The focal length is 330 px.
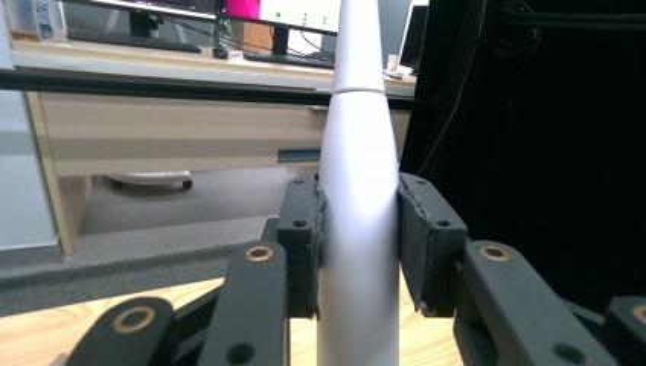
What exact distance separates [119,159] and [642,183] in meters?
1.532

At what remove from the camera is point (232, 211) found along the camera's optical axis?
1.568 metres

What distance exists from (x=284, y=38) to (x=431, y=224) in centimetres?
167.2

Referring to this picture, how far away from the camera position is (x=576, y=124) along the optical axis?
3.073 ft

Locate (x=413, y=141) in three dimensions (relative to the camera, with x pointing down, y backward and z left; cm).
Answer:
(-16.1, -126.1, -34.4)

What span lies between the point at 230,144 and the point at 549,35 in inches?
44.03

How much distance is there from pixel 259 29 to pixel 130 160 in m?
0.880

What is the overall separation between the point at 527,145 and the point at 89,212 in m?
1.716

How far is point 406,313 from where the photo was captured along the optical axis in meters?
0.381

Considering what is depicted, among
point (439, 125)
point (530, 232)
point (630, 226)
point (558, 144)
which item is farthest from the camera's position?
point (439, 125)

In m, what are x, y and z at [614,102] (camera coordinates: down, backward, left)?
(-0.210, -0.858, -0.762)

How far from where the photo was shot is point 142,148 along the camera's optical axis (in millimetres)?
1152

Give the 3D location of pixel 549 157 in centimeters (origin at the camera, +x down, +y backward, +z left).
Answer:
(-7.8, -100.8, -69.3)

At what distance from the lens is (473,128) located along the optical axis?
1213mm

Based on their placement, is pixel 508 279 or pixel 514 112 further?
pixel 514 112

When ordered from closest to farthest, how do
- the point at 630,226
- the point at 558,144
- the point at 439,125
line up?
1. the point at 630,226
2. the point at 558,144
3. the point at 439,125

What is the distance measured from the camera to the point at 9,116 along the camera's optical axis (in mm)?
938

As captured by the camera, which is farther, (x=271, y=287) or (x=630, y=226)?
(x=630, y=226)

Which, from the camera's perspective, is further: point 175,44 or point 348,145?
point 175,44

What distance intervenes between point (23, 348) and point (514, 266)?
0.386m

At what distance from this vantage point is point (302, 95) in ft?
3.362

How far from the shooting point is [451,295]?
7.5 centimetres

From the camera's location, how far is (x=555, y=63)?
3.203 ft
